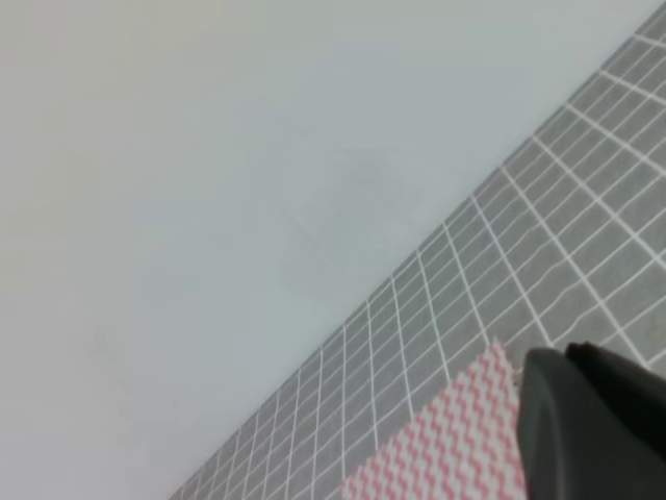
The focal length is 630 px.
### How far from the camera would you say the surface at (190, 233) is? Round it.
81 centimeters

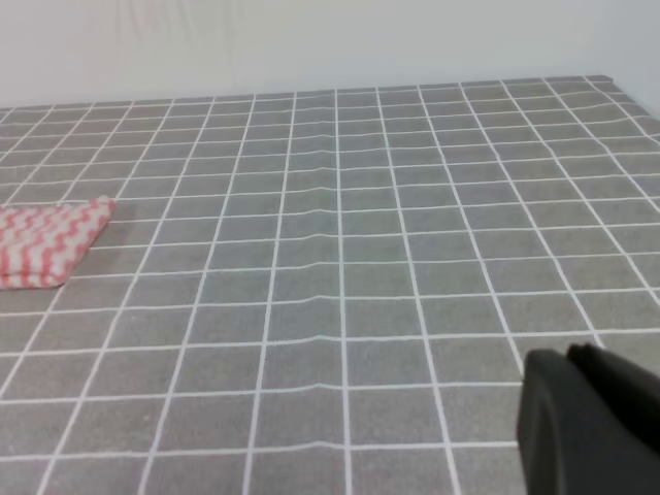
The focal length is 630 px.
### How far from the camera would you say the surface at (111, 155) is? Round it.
63 centimeters

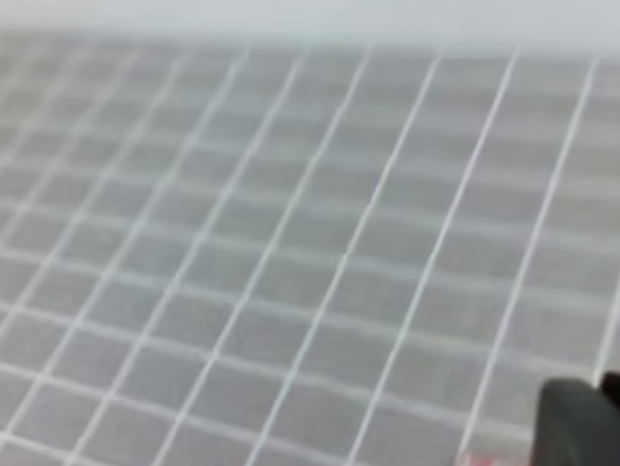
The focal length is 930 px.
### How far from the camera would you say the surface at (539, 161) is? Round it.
57 centimeters

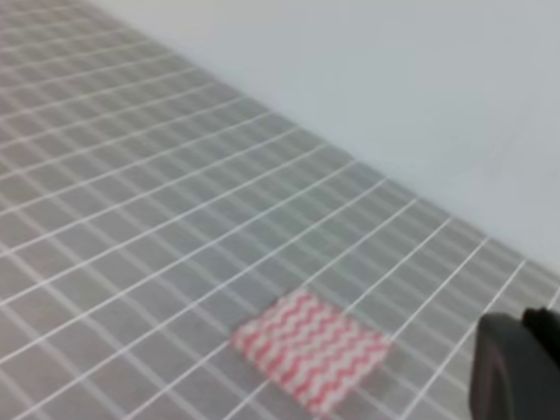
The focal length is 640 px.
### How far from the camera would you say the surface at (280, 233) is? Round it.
68 centimeters

